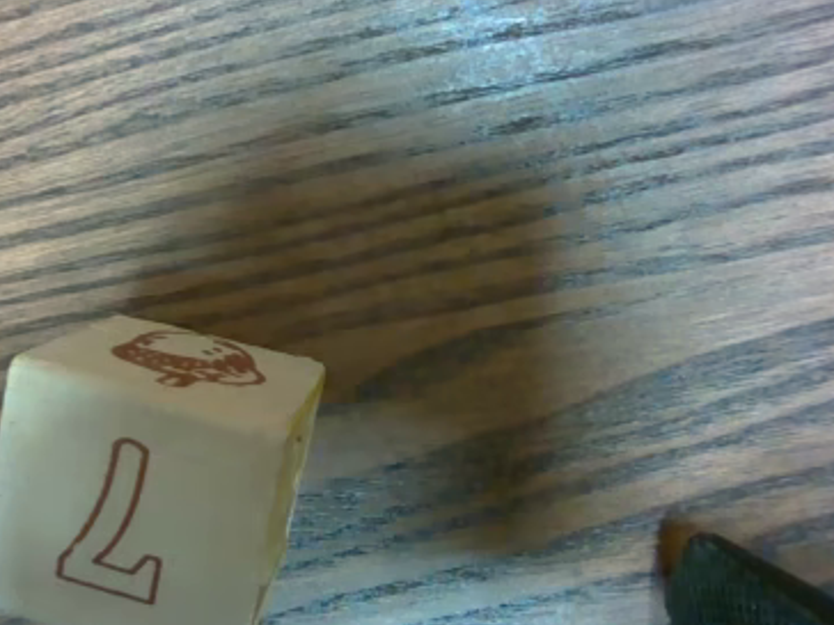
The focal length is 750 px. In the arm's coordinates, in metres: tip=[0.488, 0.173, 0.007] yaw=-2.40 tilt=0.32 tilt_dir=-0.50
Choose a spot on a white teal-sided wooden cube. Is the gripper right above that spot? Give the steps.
White teal-sided wooden cube: at (156, 415)
Where the gripper would land: (324, 533)
Offset right in the picture: about -0.014 m
Offset up in the picture: about 0.025 m
Picture right, in the arm's axes = (cos(yaw), sin(yaw)) = (cos(-2.40), sin(-2.40)) = (-0.737, -0.675)
Picture up, in the arm's axes = (-sin(yaw), cos(yaw)) = (0.675, -0.737)
Move = offset right * picture right + offset up * picture up = -0.014 * (-0.737, -0.675) + 0.025 * (0.675, -0.737) = (0.027, -0.009) m
Target = tip + move = (0.488, 0.173) + (0.027, -0.009) = (0.515, 0.164) m
Length of the move = sqrt(0.027^2 + (-0.009)^2) = 0.028 m
Lined up (within 0.02 m)? 0.028 >= 0.02, so no
